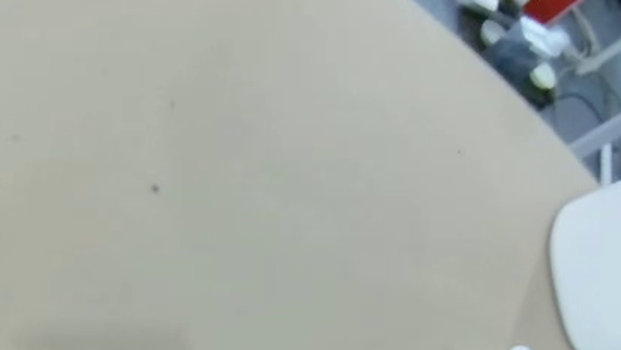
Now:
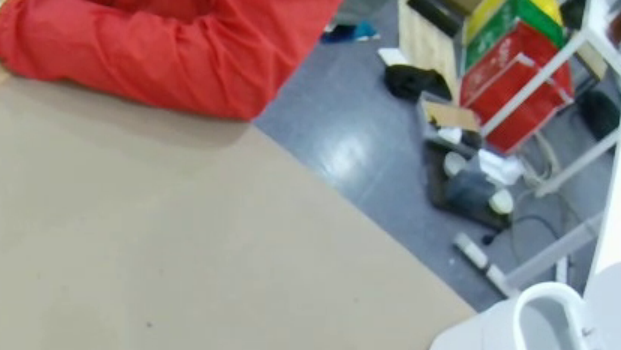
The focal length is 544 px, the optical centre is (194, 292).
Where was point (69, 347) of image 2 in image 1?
[27, 231]
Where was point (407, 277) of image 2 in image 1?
[516, 125]
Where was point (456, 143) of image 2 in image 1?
[493, 10]
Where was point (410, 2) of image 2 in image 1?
out of view
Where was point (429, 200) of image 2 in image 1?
hidden
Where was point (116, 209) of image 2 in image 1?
[97, 19]
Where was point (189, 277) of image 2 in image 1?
[216, 111]
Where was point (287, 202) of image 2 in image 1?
[351, 12]
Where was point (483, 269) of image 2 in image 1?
hidden
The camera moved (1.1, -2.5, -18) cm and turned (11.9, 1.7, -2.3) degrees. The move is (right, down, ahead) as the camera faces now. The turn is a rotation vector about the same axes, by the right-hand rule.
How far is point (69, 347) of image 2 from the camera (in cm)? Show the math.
Same point in image 1: (27, 231)
Lens distortion: too large to triangulate
Depth by eye: about 45.1 cm
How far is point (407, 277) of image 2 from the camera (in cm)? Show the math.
Same point in image 1: (516, 125)
Lens distortion: too large to triangulate
Depth by eye: about 56.0 cm
